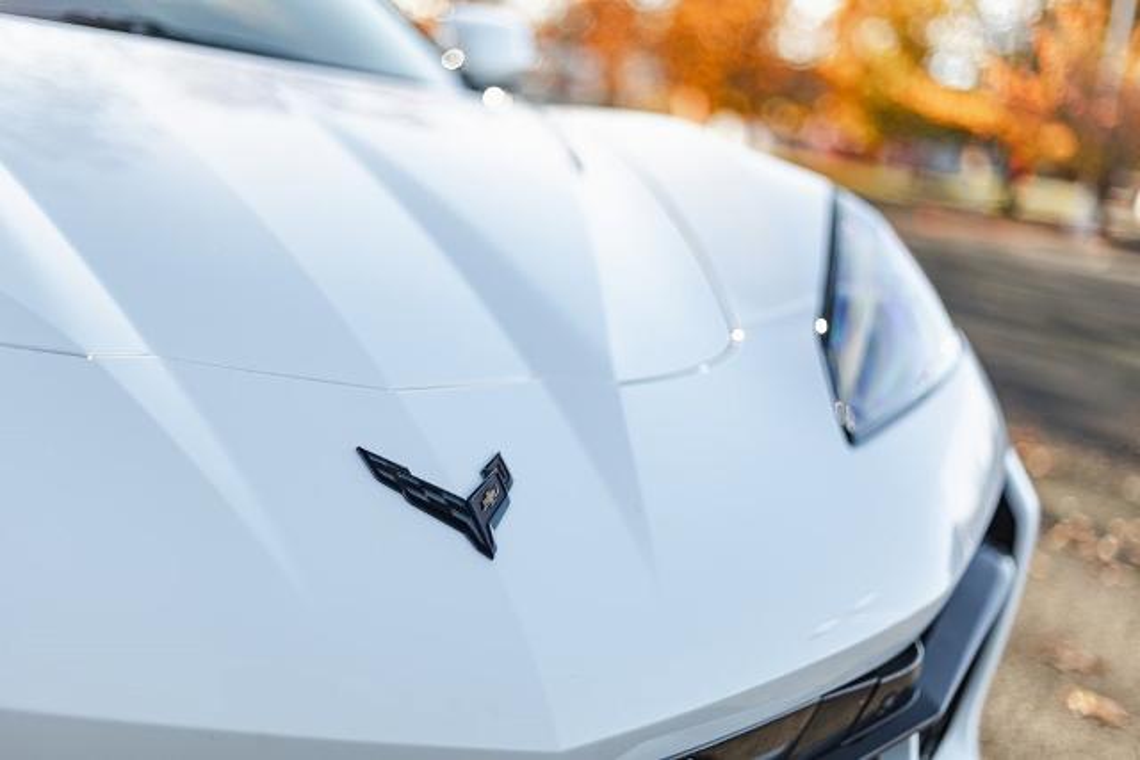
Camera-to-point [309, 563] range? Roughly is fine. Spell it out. One hundred fifty-seven centimetres.
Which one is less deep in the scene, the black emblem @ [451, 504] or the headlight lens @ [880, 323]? The black emblem.
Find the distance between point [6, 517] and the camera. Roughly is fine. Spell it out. One hundred fifty-one centimetres.
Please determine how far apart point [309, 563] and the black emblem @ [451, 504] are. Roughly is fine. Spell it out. Fifteen centimetres.
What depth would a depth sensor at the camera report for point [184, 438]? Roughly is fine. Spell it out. One hundred sixty-two centimetres.
